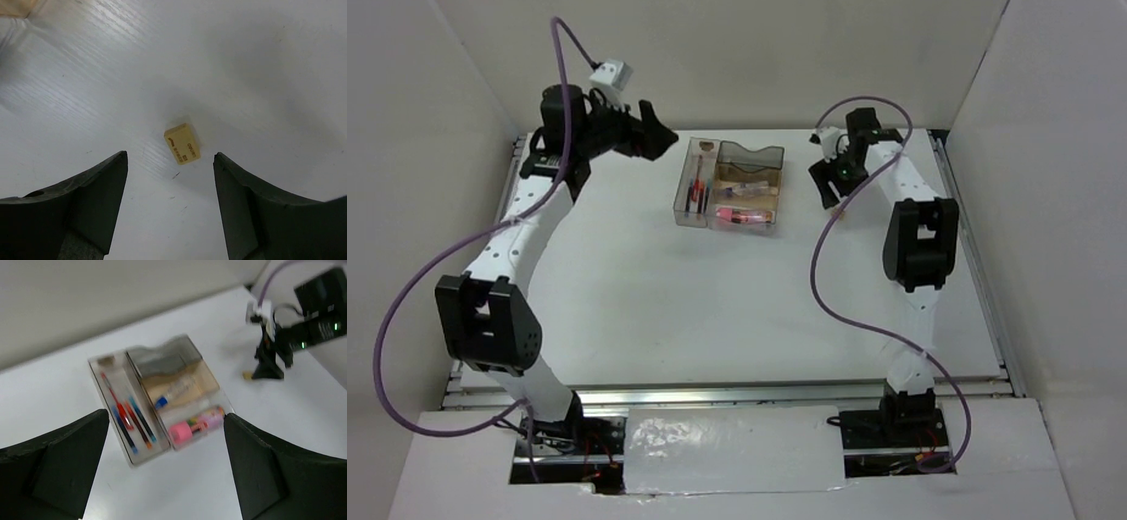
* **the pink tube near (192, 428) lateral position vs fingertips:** Right: 4.4cm
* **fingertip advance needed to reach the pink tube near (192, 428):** 13.8cm
